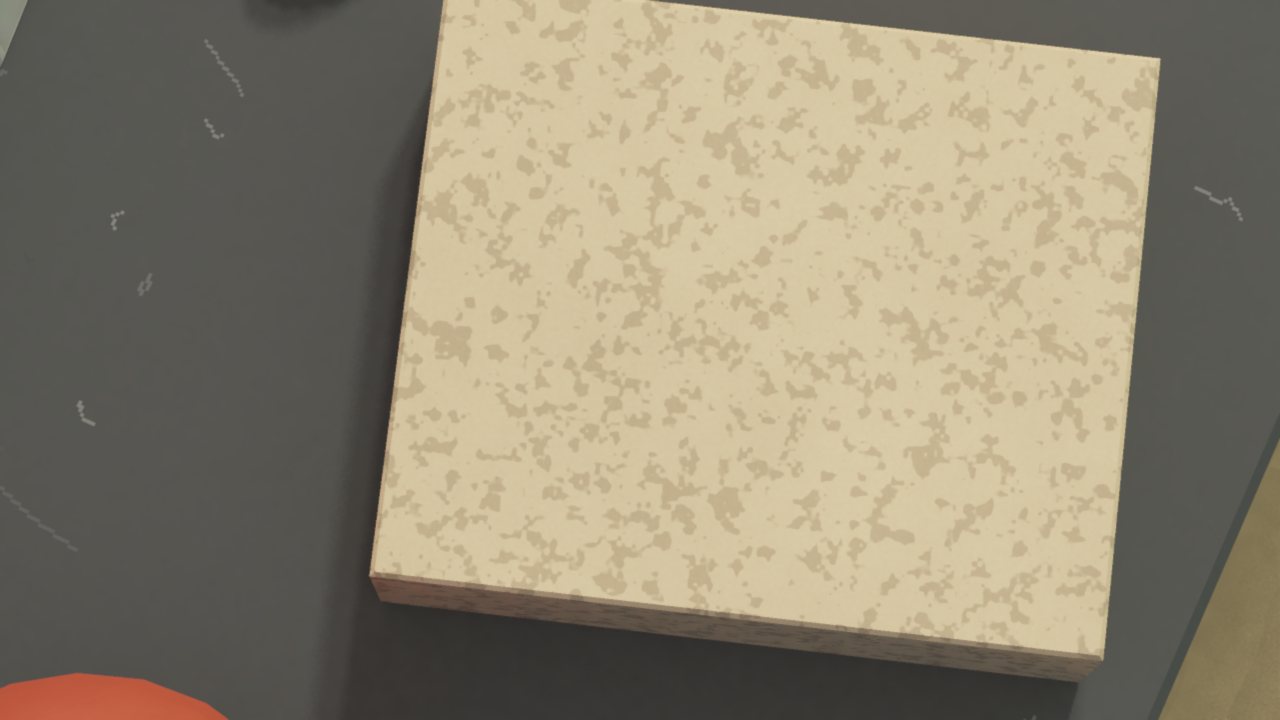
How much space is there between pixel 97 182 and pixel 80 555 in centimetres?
6.7

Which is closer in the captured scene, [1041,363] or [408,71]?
[1041,363]

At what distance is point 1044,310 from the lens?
685 millimetres

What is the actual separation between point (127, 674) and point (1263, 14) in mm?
235

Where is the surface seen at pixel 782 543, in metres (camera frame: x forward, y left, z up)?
(0.677, -0.024, -0.031)

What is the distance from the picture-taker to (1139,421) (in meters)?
0.72

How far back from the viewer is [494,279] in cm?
68.5

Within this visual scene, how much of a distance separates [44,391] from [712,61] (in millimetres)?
133

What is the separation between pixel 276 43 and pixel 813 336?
0.12m

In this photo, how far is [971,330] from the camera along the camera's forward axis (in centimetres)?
68.4

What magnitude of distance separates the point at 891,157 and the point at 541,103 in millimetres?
60

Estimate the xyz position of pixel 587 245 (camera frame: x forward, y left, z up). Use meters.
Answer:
(0.686, 0.009, 0.019)

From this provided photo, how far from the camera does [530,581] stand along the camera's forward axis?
2.218 feet

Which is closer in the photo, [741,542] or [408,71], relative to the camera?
[741,542]

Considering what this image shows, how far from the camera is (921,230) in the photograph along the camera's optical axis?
2.255ft

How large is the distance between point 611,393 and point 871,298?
47 mm

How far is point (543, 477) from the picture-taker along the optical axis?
679 mm

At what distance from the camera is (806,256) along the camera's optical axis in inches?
27.02

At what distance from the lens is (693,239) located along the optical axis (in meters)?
0.69

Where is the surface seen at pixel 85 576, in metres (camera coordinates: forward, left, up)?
(0.712, 0.097, -0.038)
